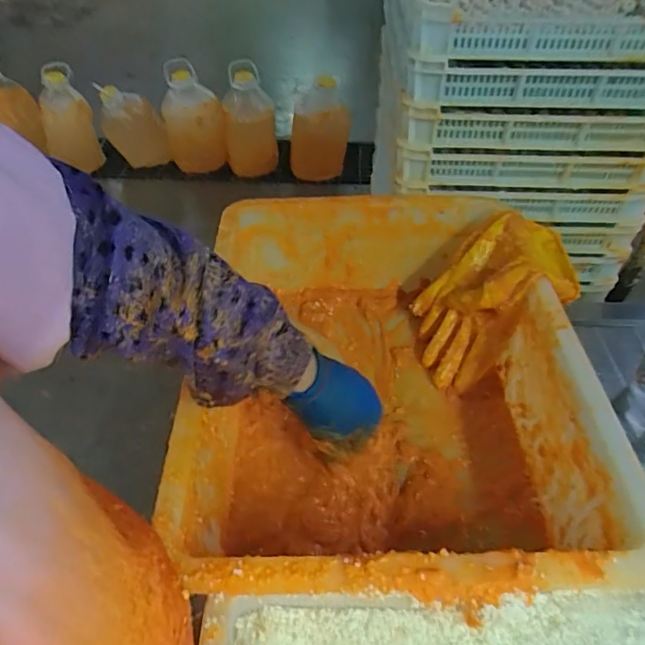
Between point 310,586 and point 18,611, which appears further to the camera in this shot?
point 310,586

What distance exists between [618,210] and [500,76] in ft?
1.15

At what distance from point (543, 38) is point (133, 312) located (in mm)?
865

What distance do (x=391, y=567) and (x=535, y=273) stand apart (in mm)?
412

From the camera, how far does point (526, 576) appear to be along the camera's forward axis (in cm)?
37.2

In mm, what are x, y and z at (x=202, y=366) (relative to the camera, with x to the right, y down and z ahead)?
(-96, 35, 419)

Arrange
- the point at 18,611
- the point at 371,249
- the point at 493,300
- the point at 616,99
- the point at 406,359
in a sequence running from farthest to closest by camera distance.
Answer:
the point at 616,99, the point at 371,249, the point at 406,359, the point at 493,300, the point at 18,611

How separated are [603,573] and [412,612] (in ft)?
0.47

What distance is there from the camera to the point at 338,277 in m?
0.85

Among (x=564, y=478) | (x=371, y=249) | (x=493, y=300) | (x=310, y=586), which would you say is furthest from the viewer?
(x=371, y=249)

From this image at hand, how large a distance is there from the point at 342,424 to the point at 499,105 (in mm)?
652

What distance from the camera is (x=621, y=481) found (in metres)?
0.44

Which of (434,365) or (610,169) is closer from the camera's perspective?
(434,365)

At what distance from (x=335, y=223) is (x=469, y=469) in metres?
0.41

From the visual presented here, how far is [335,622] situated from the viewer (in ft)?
1.32

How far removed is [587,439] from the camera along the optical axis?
0.50m

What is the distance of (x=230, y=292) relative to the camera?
426 mm

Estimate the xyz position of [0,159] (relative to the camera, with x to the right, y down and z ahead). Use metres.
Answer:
(-0.187, -0.095, 0.306)

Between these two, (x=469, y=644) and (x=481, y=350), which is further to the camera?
(x=481, y=350)

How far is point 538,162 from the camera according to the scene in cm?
87.1

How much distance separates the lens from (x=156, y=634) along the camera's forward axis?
0.929 feet

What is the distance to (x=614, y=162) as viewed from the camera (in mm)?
877

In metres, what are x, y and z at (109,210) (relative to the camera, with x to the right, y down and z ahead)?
(-0.156, -0.082, 0.385)
